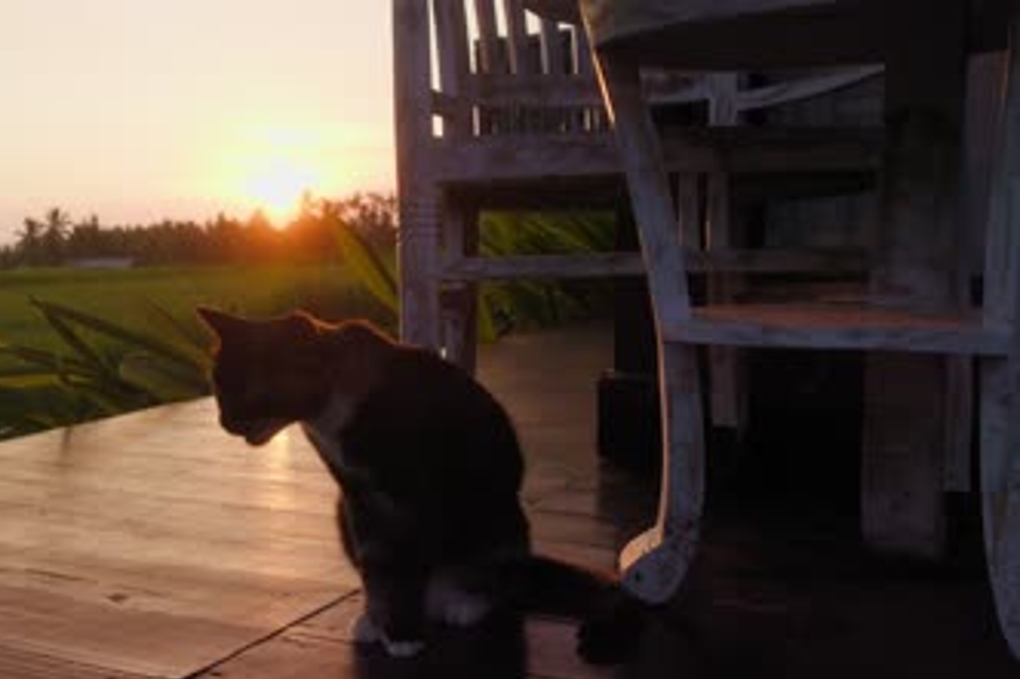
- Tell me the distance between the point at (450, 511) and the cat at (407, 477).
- About 0.06 meters, straight-line.
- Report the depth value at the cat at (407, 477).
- It's 1.57 meters away.
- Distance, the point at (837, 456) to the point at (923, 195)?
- They're about 0.59 meters apart.
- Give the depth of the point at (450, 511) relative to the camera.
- About 1.60 meters from the camera.
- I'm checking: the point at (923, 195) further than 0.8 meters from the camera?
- Yes.
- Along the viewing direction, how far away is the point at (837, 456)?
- Roughly 2.30 meters.
